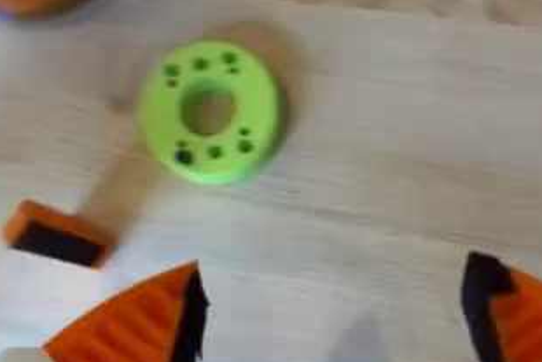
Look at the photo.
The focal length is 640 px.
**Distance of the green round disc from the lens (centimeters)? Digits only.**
40.1

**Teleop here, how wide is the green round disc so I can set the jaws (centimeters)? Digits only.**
9.2

